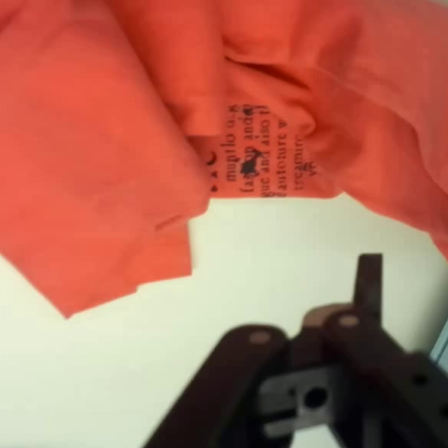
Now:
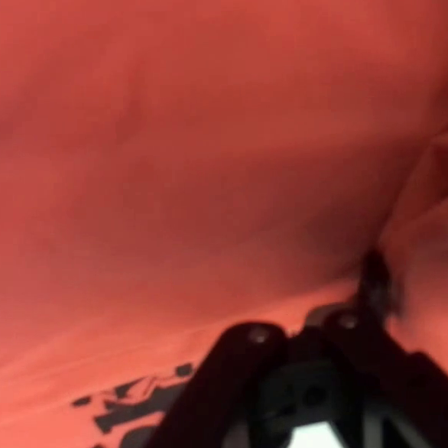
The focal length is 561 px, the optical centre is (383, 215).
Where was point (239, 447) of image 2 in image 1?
on the gripper
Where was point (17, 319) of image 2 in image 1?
out of view
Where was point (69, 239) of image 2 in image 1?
out of view
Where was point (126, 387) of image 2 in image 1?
out of view
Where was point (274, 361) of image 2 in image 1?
on the gripper
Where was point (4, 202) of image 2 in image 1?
out of view
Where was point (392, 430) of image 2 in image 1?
on the gripper
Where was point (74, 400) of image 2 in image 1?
out of view
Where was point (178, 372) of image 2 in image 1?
out of view
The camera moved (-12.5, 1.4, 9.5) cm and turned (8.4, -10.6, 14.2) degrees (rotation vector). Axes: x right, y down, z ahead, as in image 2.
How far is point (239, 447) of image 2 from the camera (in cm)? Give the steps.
In image 1: it moves with the camera, so can't triangulate
Depth ~ 9.0 cm
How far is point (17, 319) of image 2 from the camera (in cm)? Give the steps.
In image 1: out of view, so can't triangulate
Depth ~ 13.3 cm
